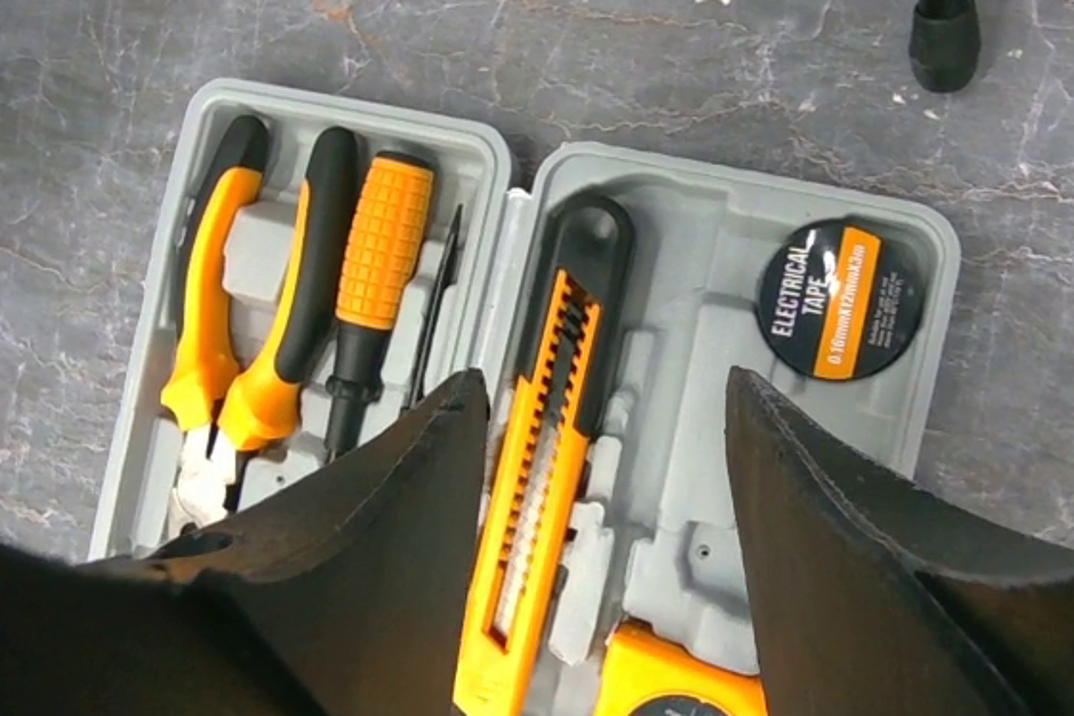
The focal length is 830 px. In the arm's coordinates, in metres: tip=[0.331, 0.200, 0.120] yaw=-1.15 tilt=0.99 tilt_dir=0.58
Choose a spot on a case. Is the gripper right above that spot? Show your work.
Case: at (653, 552)
Where the gripper would land: (685, 379)
Offset right in the image ~ -0.010 m
Offset up in the image ~ -0.049 m
Image right, in the arm's axes = (cos(yaw), sin(yaw)) = (cos(-1.15), sin(-1.15)) = (0.408, -0.913)
Image up, in the arm's axes = (-sin(yaw), cos(yaw)) = (0.913, 0.408)
Move = offset right * image right + offset up * image up = -0.010 * (0.408, -0.913) + (-0.049) * (0.913, 0.408) = (-0.049, -0.011) m
Target = tip + move = (0.331, 0.200) + (-0.049, -0.011) = (0.282, 0.189) m
Length of the move = sqrt((-0.049)**2 + (-0.011)**2) = 0.050 m
Lined up (within 0.02 m)? 0.050 >= 0.02, so no
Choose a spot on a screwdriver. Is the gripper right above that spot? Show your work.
Screwdriver: at (393, 207)
Where the gripper would land: (685, 379)
Offset right in the image ~ -0.089 m
Offset up in the image ~ 0.053 m
Image right, in the arm's axes = (cos(yaw), sin(yaw)) = (cos(-1.15), sin(-1.15)) = (0.408, -0.913)
Image up, in the arm's axes = (-sin(yaw), cos(yaw)) = (0.913, 0.408)
Move = offset right * image right + offset up * image up = -0.089 * (0.408, -0.913) + 0.053 * (0.913, 0.408) = (0.012, 0.103) m
Target = tip + move = (0.331, 0.200) + (0.012, 0.103) = (0.343, 0.303) m
Length of the move = sqrt(0.012**2 + 0.103**2) = 0.104 m
Lined up (within 0.02 m)? 0.104 >= 0.02, so no
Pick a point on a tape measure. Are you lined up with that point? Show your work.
Tape measure: at (674, 705)
Where the gripper would land: (685, 379)
Offset right in the image ~ -0.002 m
Offset up in the image ~ -0.089 m
Image right, in the arm's axes = (cos(yaw), sin(yaw)) = (cos(-1.15), sin(-1.15)) = (0.408, -0.913)
Image up, in the arm's axes = (-sin(yaw), cos(yaw)) = (0.913, 0.408)
Move = offset right * image right + offset up * image up = -0.002 * (0.408, -0.913) + (-0.089) * (0.913, 0.408) = (-0.082, -0.034) m
Target = tip + move = (0.331, 0.200) + (-0.082, -0.034) = (0.249, 0.166) m
Length of the move = sqrt((-0.082)**2 + (-0.034)**2) = 0.089 m
Lined up (within 0.02 m)? 0.089 >= 0.02, so no
